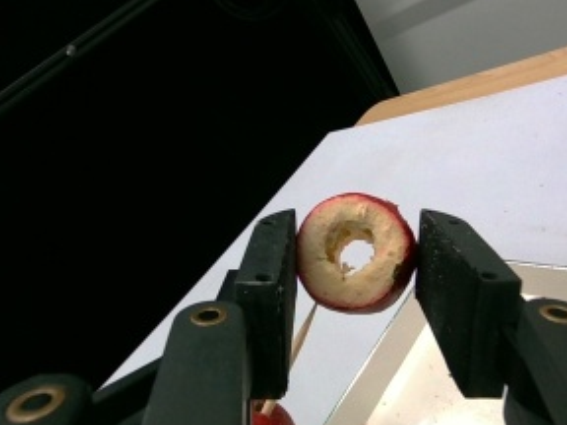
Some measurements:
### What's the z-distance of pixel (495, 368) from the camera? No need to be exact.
3 in

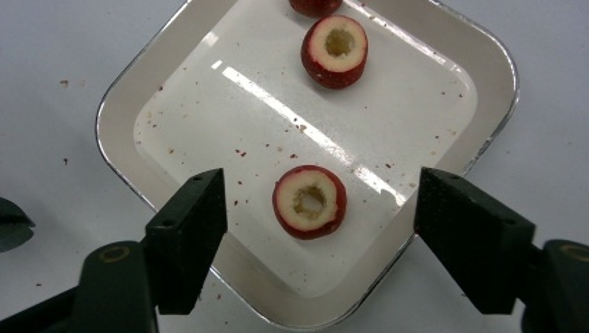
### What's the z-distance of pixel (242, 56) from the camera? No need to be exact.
6 in

